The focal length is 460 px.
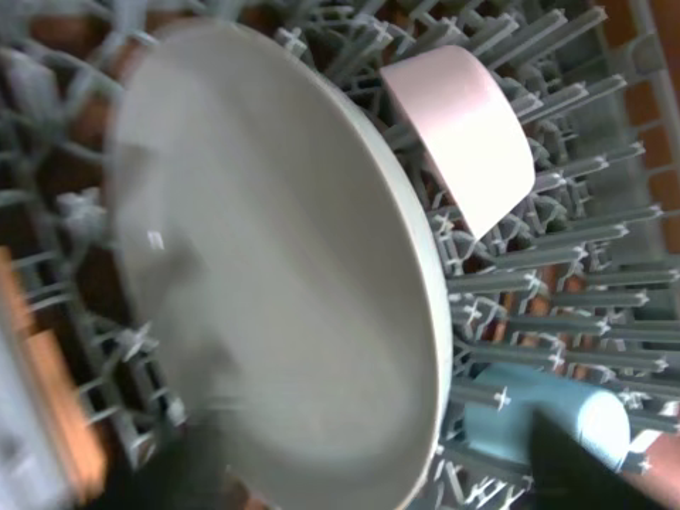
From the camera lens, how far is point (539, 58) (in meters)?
0.381

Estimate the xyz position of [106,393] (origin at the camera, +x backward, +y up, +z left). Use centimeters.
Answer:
(-24.0, -7.0, 11.8)

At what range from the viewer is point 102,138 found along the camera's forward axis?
26.0 cm

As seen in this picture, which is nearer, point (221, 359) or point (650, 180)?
point (221, 359)

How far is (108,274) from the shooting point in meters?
0.252

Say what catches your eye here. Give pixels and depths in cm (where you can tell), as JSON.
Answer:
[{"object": "rack", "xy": [658, 213], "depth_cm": 34.5}, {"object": "light-blue cup", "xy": [558, 417]}, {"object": "grey plate", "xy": [276, 255], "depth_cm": 18.5}, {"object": "pinkish cup", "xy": [466, 129], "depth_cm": 22.8}]

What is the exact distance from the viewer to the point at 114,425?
0.809 feet

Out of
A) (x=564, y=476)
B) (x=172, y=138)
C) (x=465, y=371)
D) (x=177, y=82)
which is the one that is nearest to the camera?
(x=564, y=476)

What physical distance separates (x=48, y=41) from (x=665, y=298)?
1.646ft

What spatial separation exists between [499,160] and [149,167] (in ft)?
0.560

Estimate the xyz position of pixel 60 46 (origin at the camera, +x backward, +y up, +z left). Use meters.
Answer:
(-0.256, 0.113, 0.150)

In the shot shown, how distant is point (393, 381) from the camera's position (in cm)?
15.7

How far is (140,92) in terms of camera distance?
0.184 m

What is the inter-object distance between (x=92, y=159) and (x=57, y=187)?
23mm

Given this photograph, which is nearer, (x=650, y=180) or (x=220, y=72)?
(x=220, y=72)

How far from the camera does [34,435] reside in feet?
0.625

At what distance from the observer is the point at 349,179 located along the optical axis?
13.8 centimetres

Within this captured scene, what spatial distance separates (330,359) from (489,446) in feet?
0.623
